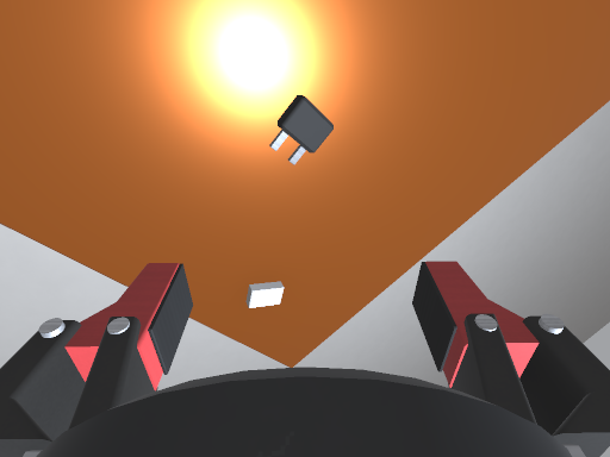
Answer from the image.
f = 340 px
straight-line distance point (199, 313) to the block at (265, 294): 0.07 metres
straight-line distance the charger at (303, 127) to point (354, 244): 0.17 metres
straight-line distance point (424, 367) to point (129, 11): 2.50 metres
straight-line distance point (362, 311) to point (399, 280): 0.23 metres
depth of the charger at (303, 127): 0.27 metres
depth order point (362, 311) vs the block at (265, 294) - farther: Point (362, 311)
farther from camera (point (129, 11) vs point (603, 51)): Point (603, 51)
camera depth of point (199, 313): 0.35 metres
